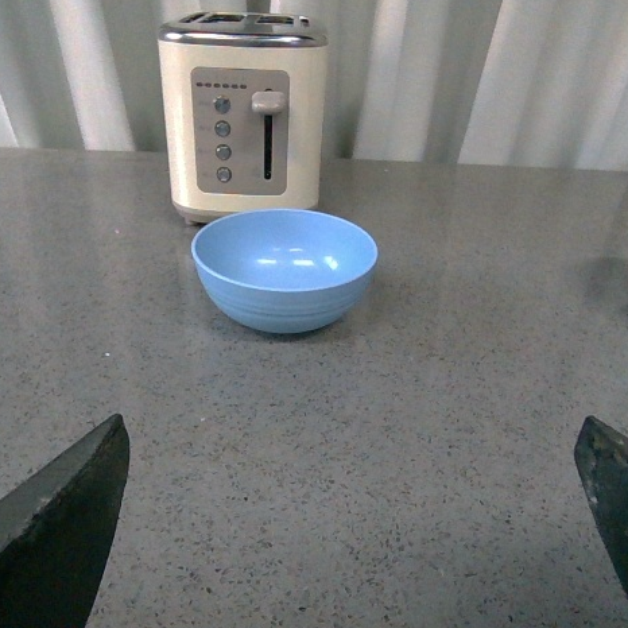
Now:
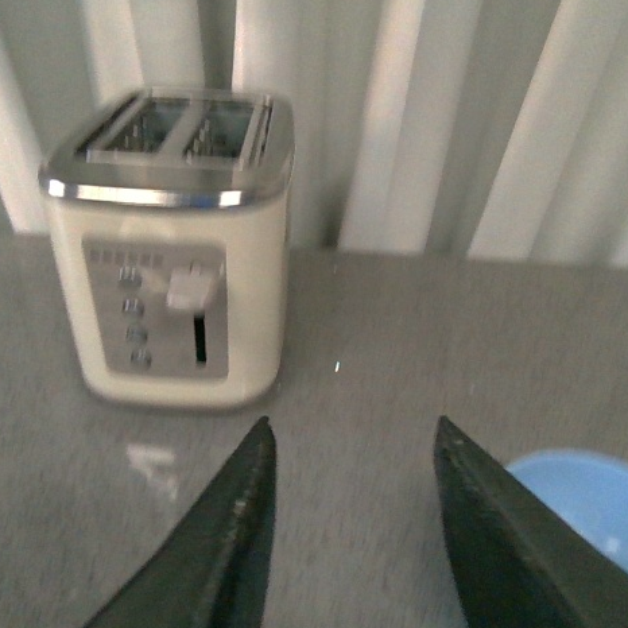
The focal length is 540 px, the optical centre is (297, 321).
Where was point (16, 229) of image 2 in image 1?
[92, 148]
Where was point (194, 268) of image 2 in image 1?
[268, 91]
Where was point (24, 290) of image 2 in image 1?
[108, 179]
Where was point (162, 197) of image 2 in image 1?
[247, 38]
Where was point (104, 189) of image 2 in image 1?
[207, 34]
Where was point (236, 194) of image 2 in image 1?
[296, 39]
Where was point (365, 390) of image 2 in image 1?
[382, 225]
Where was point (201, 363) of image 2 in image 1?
[267, 177]
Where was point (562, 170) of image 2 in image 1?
[530, 85]
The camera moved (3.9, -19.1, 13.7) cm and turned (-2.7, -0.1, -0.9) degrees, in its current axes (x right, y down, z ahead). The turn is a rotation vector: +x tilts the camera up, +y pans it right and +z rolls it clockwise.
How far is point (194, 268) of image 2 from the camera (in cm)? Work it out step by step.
Match in image 1: (268, 91)
Lens distortion: small
With the camera's turn undone = (268, 91) rotated by (2.7, 0.1, 0.9) degrees = (272, 60)
Shift in y = 60 - 268 = -208 px
Pixels from centre = 60 - 321 = -261 px
Depth = (focal length * move down - pixels from centre * move ahead) / shift = (540 * (-19.1) - (-261) * 13.7) / (-208) = (-10314 - (-3575.7)) / (-208) = -6738.3 / (-208) = 32.4 cm
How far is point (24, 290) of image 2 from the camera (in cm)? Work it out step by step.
Match in image 1: (108, 179)
Lens distortion: small
With the camera's turn undone = (108, 179) rotated by (2.7, 0.1, 0.9) degrees = (109, 149)
Shift in y = 149 - 290 = -141 px
Pixels from centre = 149 - 321 = -172 px
Depth = (focal length * move down - pixels from centre * move ahead) / shift = (540 * (-19.1) - (-172) * 13.7) / (-141) = (-10314 - (-2356.4)) / (-141) = -7957.6 / (-141) = 56.4 cm
